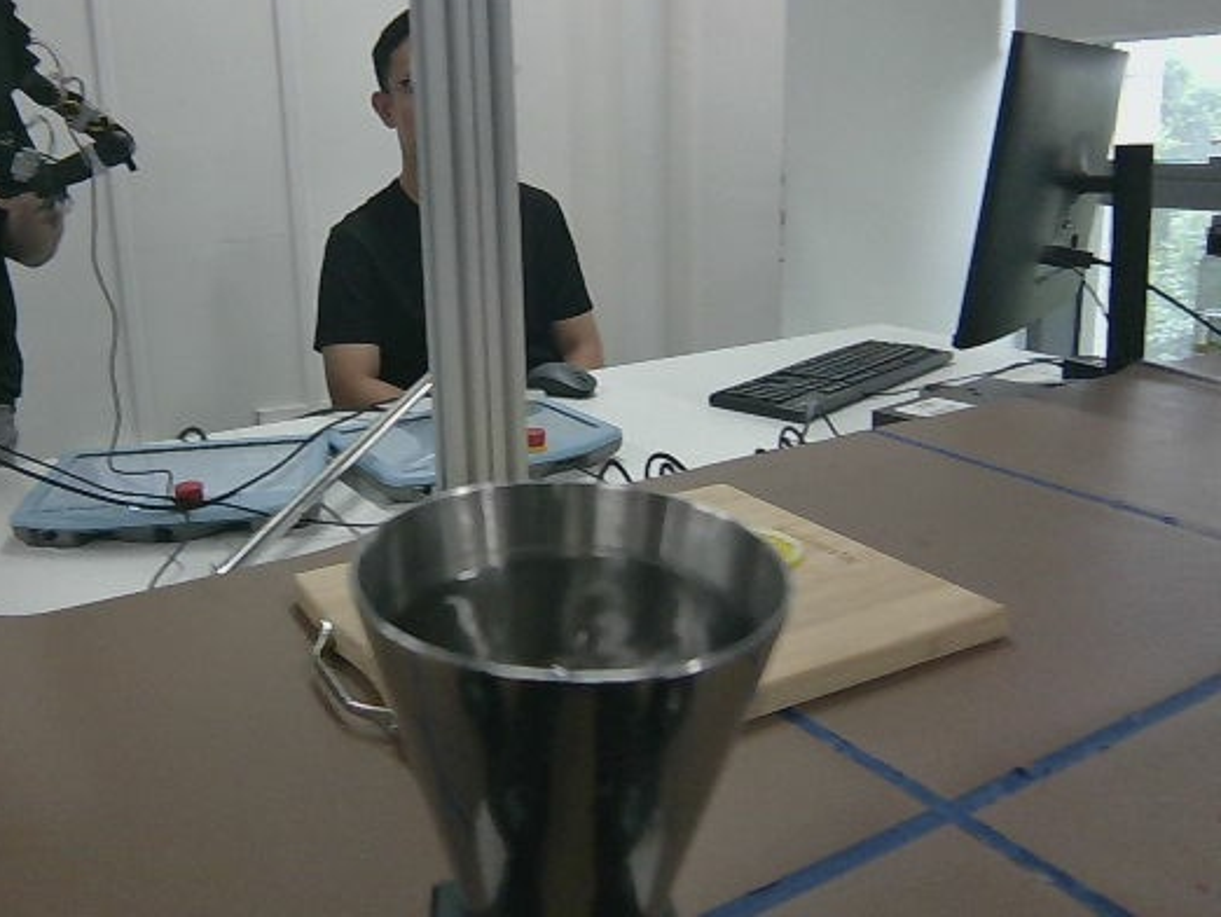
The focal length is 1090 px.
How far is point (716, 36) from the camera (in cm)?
259.9
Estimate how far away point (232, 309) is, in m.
2.626
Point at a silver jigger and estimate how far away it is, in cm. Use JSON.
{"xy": [574, 635], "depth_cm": 14.3}
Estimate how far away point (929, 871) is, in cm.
41.2
